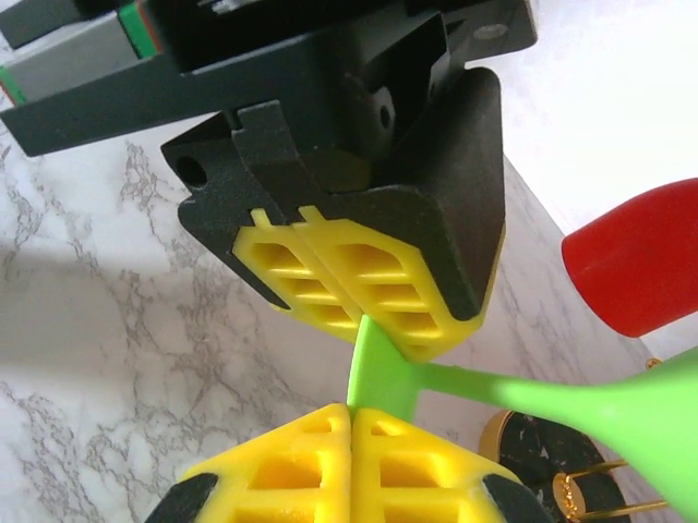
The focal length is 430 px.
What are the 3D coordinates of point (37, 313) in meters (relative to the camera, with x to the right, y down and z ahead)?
(-0.173, 0.027, 0.236)

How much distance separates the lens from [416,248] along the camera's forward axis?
0.217ft

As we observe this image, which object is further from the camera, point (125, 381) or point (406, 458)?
point (125, 381)

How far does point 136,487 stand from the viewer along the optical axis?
217 millimetres

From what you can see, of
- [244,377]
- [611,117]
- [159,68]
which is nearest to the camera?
[159,68]

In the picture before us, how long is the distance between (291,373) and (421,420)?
4.43 inches

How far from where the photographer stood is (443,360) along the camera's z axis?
0.38 meters

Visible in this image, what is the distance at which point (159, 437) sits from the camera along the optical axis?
23.4cm

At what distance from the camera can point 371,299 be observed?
84 mm

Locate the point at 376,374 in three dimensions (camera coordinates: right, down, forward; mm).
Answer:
(6, 25, 98)

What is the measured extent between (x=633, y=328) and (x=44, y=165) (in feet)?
1.31

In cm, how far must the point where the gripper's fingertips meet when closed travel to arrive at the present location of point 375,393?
1.0

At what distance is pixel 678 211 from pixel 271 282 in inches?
10.00

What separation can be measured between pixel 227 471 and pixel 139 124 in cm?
5.4

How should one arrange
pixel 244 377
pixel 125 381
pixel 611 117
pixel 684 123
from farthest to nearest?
pixel 611 117 > pixel 684 123 > pixel 244 377 > pixel 125 381

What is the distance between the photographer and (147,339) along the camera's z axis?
0.26 metres

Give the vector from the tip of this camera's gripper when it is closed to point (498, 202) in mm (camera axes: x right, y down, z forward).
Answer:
(32, -50, 0)

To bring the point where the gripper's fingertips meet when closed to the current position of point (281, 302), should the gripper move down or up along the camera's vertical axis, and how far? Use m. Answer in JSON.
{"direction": "up", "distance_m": 0.027}

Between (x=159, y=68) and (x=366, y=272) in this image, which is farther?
(x=366, y=272)

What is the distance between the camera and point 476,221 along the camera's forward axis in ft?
0.25

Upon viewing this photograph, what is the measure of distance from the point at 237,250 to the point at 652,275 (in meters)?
0.26

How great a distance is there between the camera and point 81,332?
0.795ft

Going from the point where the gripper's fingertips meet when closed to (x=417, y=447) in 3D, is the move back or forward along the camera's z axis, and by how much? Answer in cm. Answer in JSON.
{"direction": "back", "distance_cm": 2.1}

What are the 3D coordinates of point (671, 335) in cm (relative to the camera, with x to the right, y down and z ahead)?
(44.1, 9.6, 58.0)

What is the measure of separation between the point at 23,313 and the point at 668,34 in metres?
0.73

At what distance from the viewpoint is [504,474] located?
0.07 m
